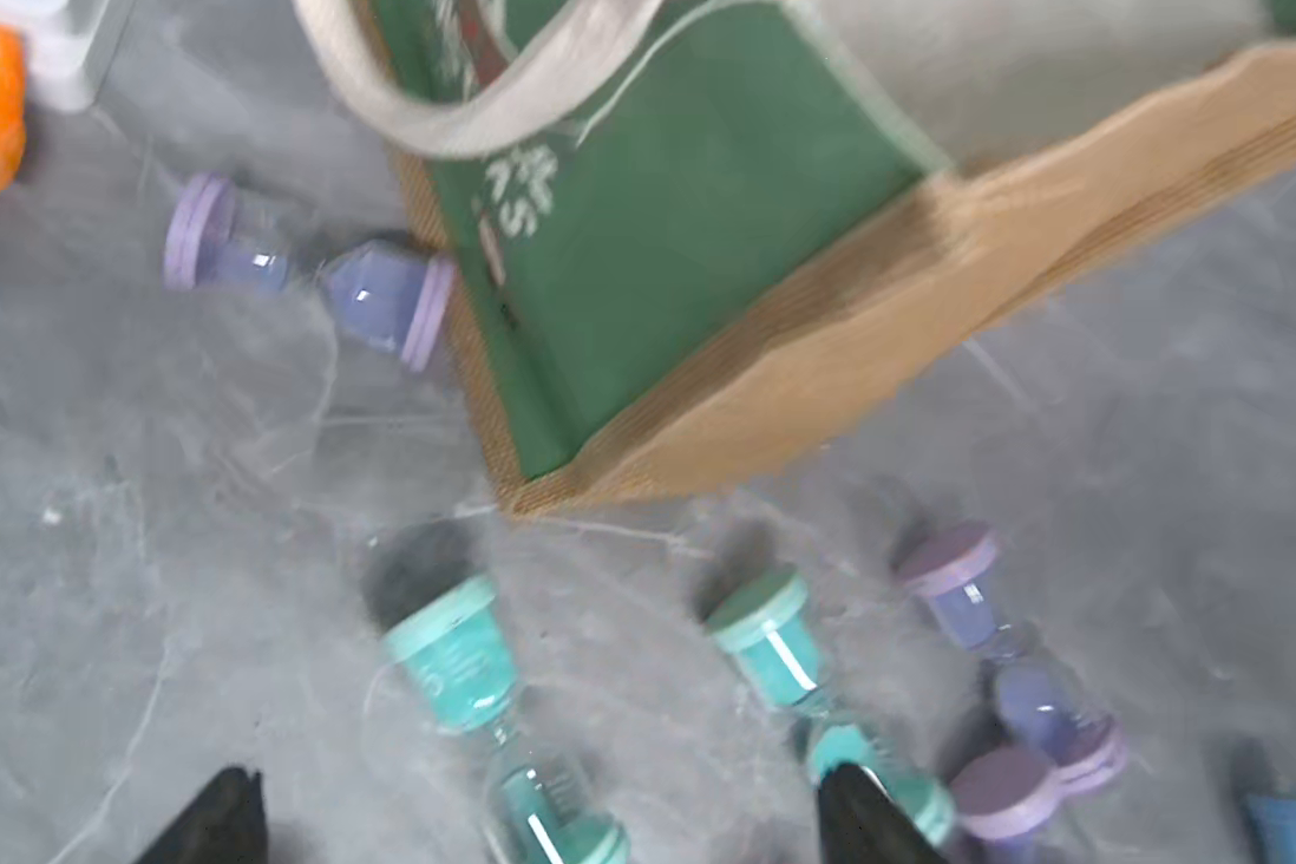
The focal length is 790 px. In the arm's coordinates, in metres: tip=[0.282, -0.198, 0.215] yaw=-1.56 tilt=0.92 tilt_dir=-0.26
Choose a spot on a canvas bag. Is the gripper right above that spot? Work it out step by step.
Canvas bag: pixel (786, 87)
Spot straight below the gripper: (365, 751)
Gap right in the picture ≈ 0.034 m
Gap up in the picture ≈ 0.097 m
Picture right, in the arm's axes = (cos(yaw), sin(yaw)) = (cos(-1.56), sin(-1.56)) = (0.011, -1.000)
Picture up, in the arm's axes = (-sin(yaw), cos(yaw)) = (1.000, 0.011)
Move = gap right · picture right + gap up · picture up = 0.034 · (0.011, -1.000) + 0.097 · (1.000, 0.011) = (0.097, -0.033) m
New position = tip + move = (0.282, -0.198) + (0.097, -0.033) = (0.379, -0.231) m
Length of the move = √(0.097² + (-0.033)²) = 0.102 m
Lined up (within 0.02 m)? 0.102 ≥ 0.02, so no
